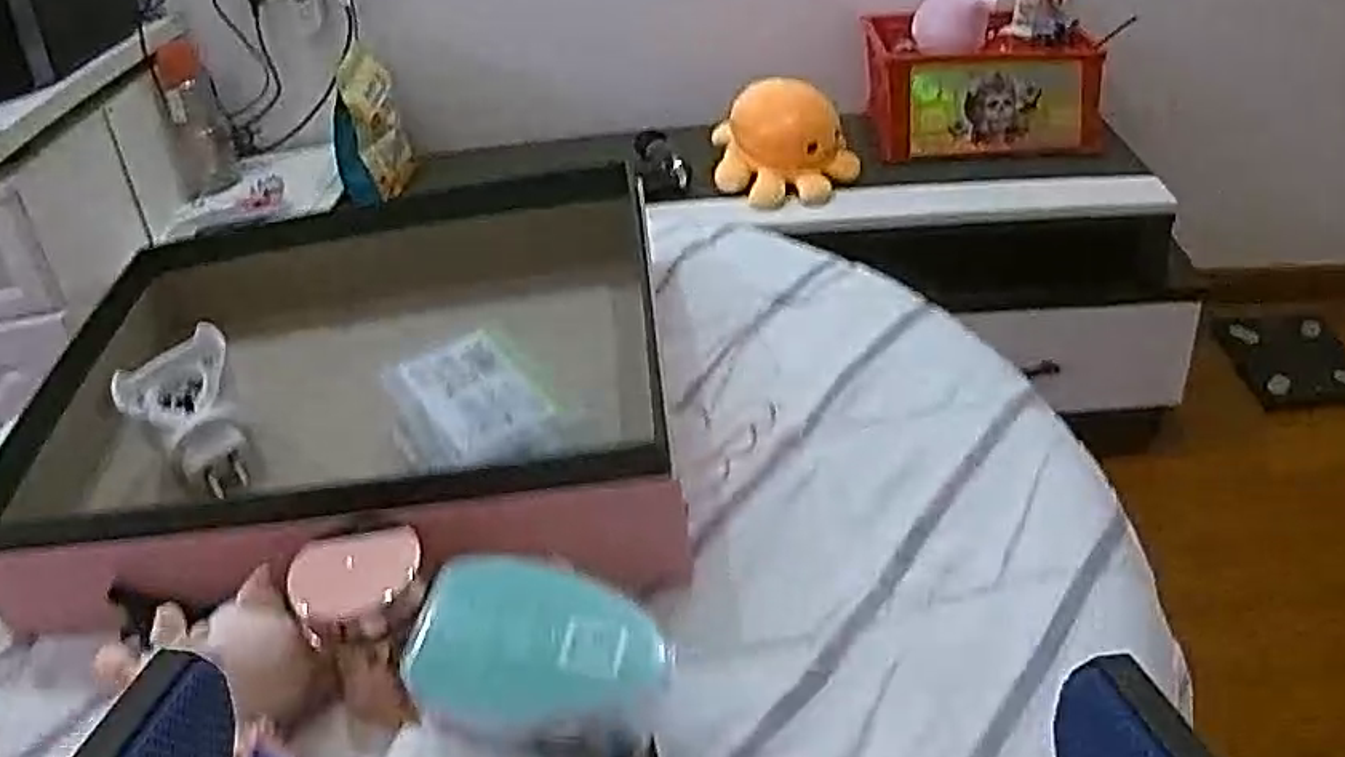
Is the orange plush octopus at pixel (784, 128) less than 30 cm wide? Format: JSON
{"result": true}

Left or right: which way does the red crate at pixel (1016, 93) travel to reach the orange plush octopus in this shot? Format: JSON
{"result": "left"}

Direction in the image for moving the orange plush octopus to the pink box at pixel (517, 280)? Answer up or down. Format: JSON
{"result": "down"}

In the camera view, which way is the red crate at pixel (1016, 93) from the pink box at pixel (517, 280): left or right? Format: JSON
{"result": "right"}

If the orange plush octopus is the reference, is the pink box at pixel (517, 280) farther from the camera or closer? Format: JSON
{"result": "closer"}

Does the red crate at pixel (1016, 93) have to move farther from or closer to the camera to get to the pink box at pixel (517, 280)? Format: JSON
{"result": "closer"}

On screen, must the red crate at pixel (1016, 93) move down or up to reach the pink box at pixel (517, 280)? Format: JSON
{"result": "down"}

